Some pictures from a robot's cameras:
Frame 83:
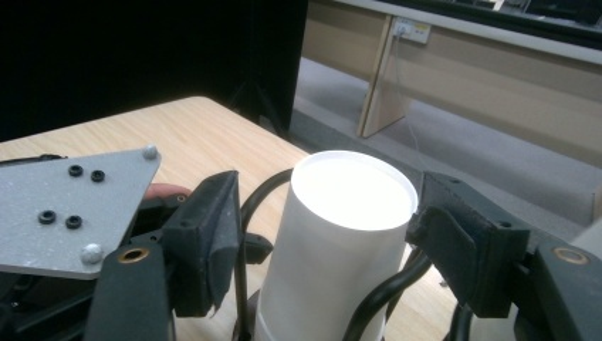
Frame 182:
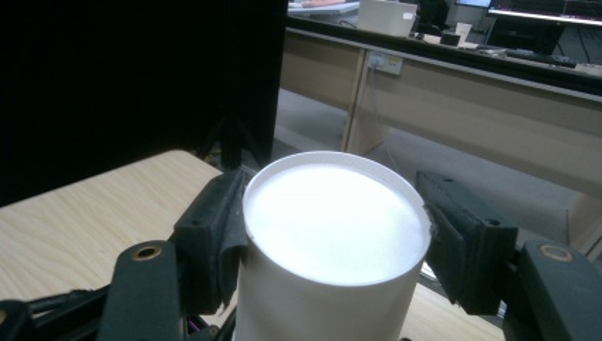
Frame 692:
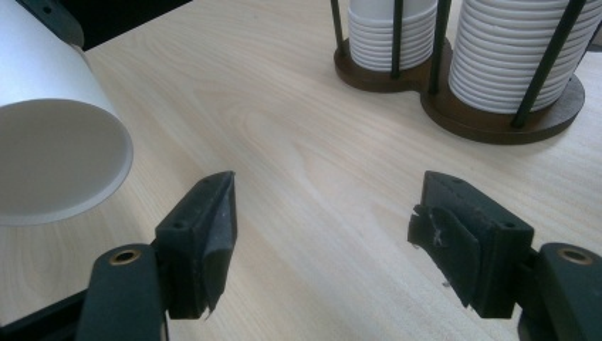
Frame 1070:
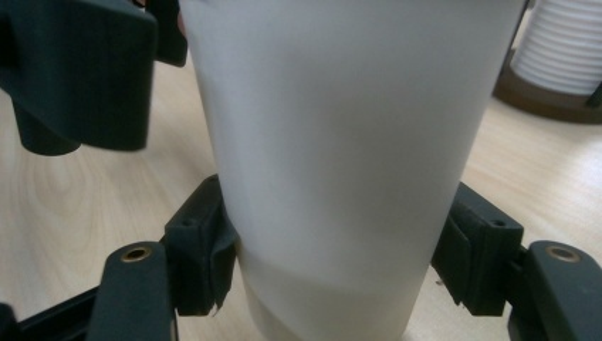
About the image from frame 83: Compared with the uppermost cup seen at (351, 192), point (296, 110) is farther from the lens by 172.5 cm.
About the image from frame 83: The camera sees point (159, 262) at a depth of 6.1 cm.
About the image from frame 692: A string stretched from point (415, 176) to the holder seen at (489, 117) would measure 6.8 cm.
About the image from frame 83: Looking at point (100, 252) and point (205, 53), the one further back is point (205, 53).
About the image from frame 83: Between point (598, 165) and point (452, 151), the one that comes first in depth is point (598, 165).
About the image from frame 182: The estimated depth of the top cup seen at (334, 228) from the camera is 8.5 cm.
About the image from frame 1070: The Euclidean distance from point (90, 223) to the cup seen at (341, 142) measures 16.9 cm.
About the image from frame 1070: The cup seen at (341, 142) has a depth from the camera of 4.7 cm.
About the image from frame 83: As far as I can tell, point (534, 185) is 143.3 cm from the camera.
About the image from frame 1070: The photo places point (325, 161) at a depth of 4.9 cm.
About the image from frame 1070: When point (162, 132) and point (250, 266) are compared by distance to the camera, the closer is point (250, 266).
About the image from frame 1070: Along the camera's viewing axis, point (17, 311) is 12.8 cm out.
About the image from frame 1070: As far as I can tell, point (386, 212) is 5.6 cm from the camera.
